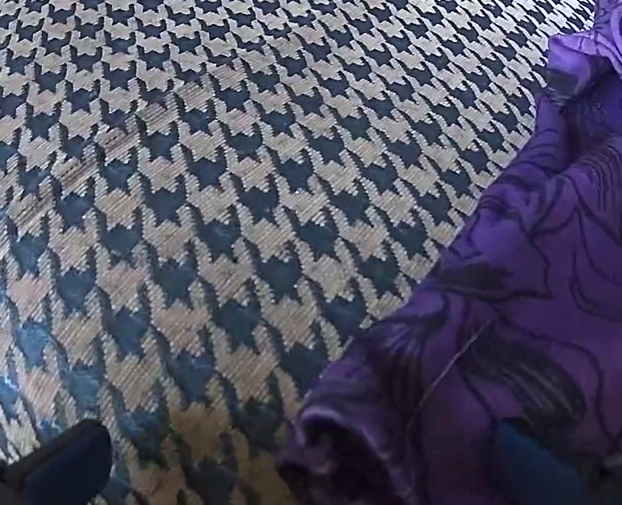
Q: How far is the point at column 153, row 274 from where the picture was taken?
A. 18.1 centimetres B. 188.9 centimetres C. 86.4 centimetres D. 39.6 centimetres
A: A
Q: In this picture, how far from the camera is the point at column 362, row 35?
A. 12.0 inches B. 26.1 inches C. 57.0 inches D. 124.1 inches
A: A
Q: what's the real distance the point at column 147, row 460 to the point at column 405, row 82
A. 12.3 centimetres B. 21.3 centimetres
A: B
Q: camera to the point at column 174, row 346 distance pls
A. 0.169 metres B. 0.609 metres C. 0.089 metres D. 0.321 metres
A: A
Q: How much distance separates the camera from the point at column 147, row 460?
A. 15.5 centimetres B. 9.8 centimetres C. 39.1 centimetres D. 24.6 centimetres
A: A
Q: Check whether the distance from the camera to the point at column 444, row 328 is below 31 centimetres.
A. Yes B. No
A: A
